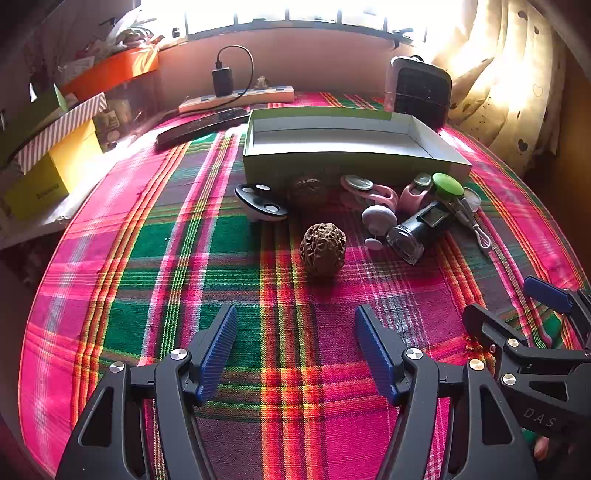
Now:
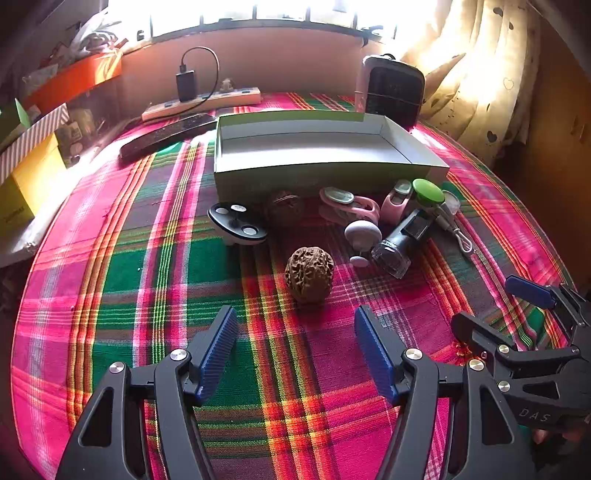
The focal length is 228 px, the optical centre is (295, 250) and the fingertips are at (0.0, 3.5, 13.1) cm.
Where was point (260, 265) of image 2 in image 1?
[279, 240]
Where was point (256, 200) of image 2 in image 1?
[281, 184]
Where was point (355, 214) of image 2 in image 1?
[374, 200]
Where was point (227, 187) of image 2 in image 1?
[254, 169]
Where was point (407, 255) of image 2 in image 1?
[420, 242]
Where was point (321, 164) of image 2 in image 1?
[344, 153]
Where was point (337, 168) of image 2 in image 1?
[359, 159]
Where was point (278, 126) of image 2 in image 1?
[309, 121]
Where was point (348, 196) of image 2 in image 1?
[368, 184]
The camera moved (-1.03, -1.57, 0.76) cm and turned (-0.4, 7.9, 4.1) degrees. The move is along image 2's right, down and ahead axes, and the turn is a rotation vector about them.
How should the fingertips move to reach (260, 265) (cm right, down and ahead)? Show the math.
Same point in image 1: (279, 240)
Lens distortion: small
Without the rotation = (279, 240) rotated by (0.4, -7.9, -4.1) degrees = (246, 241)
Disparity in y = 241 - 265 = -24 px
Pixels from centre = 241 - 250 = -9 px
Depth = (focal length * move down - pixels from centre * move ahead) / disparity = (228 * (-1.57) - (-9) * 0.76) / (-24) = (-357.96 - (-6.84)) / (-24) = -351.12 / (-24) = 14.6 cm
Right of the camera = (x - centre x) * depth / focal length = (260 - 295) * 14.6 / 228 = -2.2 cm
Down from the camera = (y - centre y) * depth / focal length = (265 - 250) * 14.6 / 228 = 1.0 cm
From the fingertips = (right, down, depth) - fingertips = (-2.2, 1.0, 14.6) - (0.0, 3.5, 13.1) = (-2.2, -2.5, 1.5) cm
Between the fingers? no
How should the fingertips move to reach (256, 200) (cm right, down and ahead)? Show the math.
Same point in image 1: (281, 184)
Lens distortion: small
Without the rotation = (281, 184) rotated by (0.4, -7.9, -4.1) degrees = (244, 183)
Disparity in y = 183 - 200 = -17 px
Pixels from centre = 183 - 250 = -67 px
Depth = (focal length * move down - pixels from centre * move ahead) / disparity = (228 * (-1.57) - (-67) * 0.76) / (-17) = (-357.96 - (-50.92)) / (-17) = -307.04 / (-17) = 18.1 cm
Right of the camera: about -3.2 cm
Down from the camera: about -4.1 cm
From the fingertips = (right, down, depth) - fingertips = (-3.2, -4.1, 18.1) - (0.0, 3.5, 13.1) = (-3.2, -7.6, 5.0) cm
Between the fingers? no
